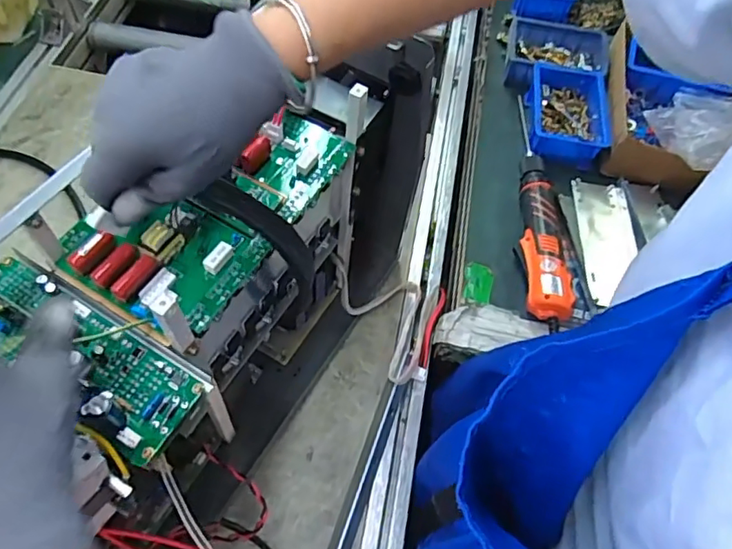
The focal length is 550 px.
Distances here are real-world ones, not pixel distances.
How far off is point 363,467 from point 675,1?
474 millimetres

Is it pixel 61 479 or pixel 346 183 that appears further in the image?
pixel 346 183

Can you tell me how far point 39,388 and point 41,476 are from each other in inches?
1.63

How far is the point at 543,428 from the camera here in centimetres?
26.0

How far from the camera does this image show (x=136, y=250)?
1.208ft

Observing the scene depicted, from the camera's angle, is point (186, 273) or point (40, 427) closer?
point (40, 427)

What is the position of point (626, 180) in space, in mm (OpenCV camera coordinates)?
(342, -125, 746)

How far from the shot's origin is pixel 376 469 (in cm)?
57.1

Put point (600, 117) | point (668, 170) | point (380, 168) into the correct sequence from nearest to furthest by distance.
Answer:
point (380, 168) < point (668, 170) < point (600, 117)

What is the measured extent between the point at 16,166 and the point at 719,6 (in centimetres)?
79.1

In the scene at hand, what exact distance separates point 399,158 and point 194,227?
246 mm

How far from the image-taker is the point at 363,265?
26.61 inches

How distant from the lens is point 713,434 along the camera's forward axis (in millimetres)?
196

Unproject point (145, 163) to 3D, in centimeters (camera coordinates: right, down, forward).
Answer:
(-12.4, -6.3, 30.3)

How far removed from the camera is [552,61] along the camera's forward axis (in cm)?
83.5

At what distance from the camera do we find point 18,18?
0.839m

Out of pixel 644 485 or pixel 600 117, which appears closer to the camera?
pixel 644 485

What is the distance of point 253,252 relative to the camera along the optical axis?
0.394 meters

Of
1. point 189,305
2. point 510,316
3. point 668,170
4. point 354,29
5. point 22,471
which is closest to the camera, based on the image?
point 22,471

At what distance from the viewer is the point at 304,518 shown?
1.754 ft

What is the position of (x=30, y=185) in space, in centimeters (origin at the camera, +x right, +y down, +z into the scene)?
(-44.5, -11.7, 70.4)

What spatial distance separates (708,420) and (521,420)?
8.1 cm

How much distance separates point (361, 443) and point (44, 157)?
22.58 inches
